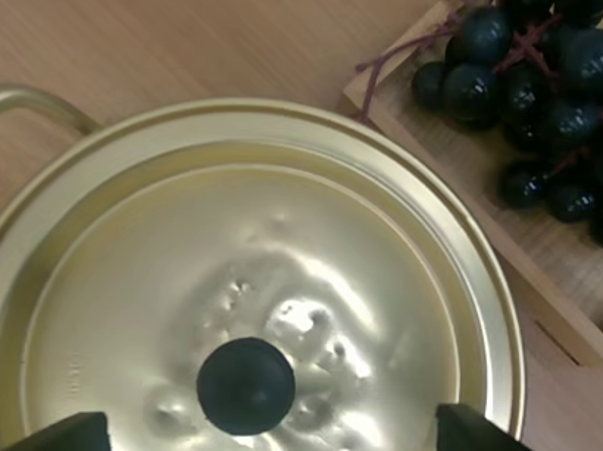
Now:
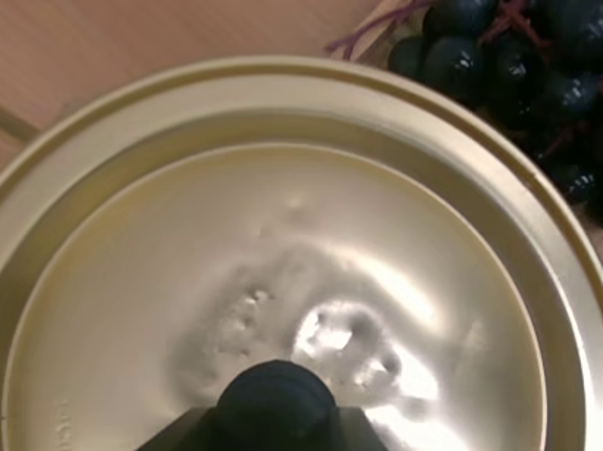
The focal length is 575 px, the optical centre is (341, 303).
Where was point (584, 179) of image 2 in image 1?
[584, 200]
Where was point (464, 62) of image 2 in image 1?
[478, 87]
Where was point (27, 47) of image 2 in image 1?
[91, 53]
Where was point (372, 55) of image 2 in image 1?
[398, 75]
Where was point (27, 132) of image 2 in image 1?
[85, 128]
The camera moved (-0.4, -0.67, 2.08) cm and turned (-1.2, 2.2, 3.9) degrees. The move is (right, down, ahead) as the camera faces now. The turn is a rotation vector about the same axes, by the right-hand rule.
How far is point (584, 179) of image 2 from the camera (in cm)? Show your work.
Same point in image 1: (584, 200)
Lens distortion: small
With the camera's turn undone = (584, 200) rotated by (1.2, -2.2, -3.9) degrees = (552, 174)
Parallax in x = 552 - 584 = -32 px
Pixels from centre = 552 - 341 = 211 px
Depth = (focal length * move right - pixels from centre * move ahead) / parallax = (575 * (-0.4) - 211 * 2.08) / (-32) = (-230 - 438.88) / (-32) = -668.88 / (-32) = 20.9 cm
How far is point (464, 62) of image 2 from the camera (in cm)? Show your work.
Same point in image 1: (478, 87)
Lens distortion: small
With the camera's turn undone = (478, 87) rotated by (1.2, -2.2, -3.9) degrees = (441, 67)
Parallax in x = 441 - 464 = -23 px
Pixels from centre = 441 - 341 = 100 px
Depth = (focal length * move right - pixels from centre * move ahead) / parallax = (575 * (-0.4) - 100 * 2.08) / (-23) = (-230 - 208) / (-23) = -438 / (-23) = 19.0 cm
